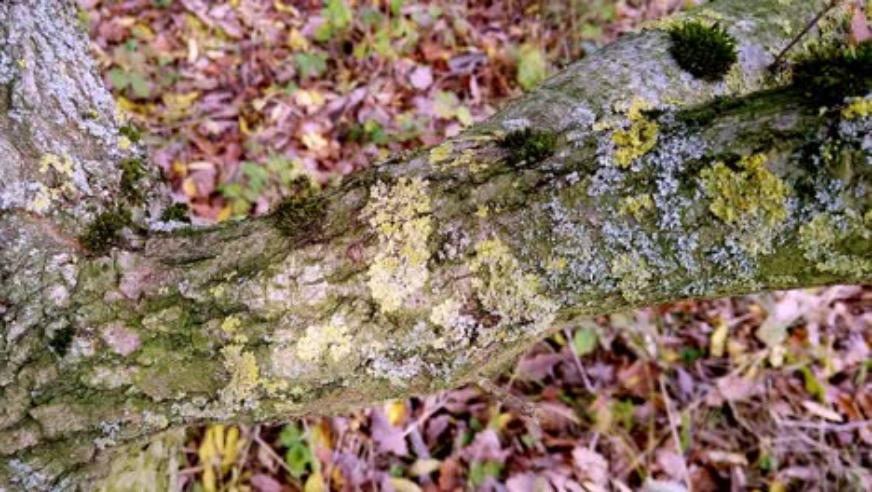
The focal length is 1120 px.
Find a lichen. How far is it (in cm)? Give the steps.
Position in the image: (399, 241)
Edges: (392, 312), (403, 177)
Size in pixels = √((403 − 392)² + (312 − 177)²) = 135 px
True size ≈ 7.5 cm
Depth = focal length × true size / size in pixels = 1120 × 7.5 / 135 = 62.2 cm
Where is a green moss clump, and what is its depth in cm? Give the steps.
Position in the image: (703, 49)
Edges: (669, 32), (733, 64)
Size in pixels = √((733 − 669)² + (64 − 32)²) = 72 px
True size ≈ 4.6 cm
Depth = focal length × true size / size in pixels = 1120 × 4.6 / 72 = 71.6 cm
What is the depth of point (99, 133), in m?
0.718
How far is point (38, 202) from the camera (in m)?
0.671
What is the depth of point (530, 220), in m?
0.596
